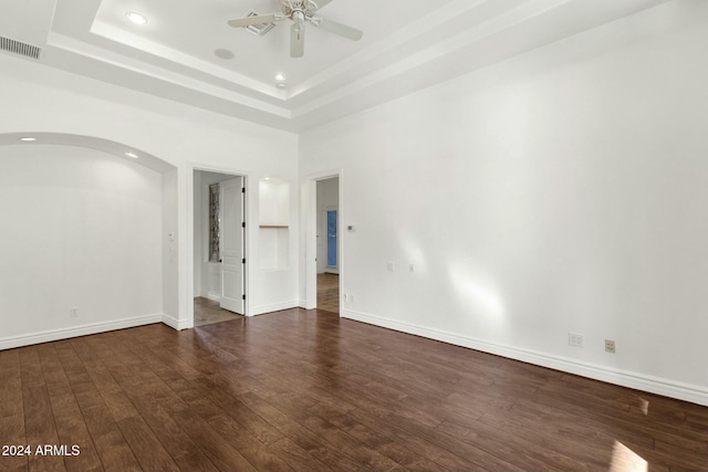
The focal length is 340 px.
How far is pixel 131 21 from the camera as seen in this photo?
130 inches

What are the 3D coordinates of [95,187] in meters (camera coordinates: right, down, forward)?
(-3.60, -0.68, 4.69)

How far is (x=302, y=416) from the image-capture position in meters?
2.54

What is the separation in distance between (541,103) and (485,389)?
9.35 ft

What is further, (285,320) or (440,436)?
(285,320)

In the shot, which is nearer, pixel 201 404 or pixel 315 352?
pixel 201 404

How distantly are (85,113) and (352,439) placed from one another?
459 cm

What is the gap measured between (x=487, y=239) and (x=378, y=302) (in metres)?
1.90

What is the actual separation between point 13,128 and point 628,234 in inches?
243

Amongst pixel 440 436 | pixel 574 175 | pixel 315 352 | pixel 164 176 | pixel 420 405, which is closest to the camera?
pixel 440 436

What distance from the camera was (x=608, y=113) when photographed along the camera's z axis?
120 inches

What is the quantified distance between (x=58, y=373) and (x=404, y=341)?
3.71 metres

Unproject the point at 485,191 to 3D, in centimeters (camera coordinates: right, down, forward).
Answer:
(149, -50, 384)

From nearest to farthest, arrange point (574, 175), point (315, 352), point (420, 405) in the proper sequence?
1. point (420, 405)
2. point (574, 175)
3. point (315, 352)

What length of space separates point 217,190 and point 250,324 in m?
2.89

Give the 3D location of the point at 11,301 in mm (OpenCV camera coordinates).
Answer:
(-4125, 786, 4055)

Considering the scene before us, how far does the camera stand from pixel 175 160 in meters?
4.73

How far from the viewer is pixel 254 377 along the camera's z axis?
3236mm

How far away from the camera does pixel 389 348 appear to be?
13.2 feet

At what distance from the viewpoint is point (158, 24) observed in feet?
11.0

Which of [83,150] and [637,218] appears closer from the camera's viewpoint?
[637,218]

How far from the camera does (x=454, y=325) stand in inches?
162

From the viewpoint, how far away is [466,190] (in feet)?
13.1
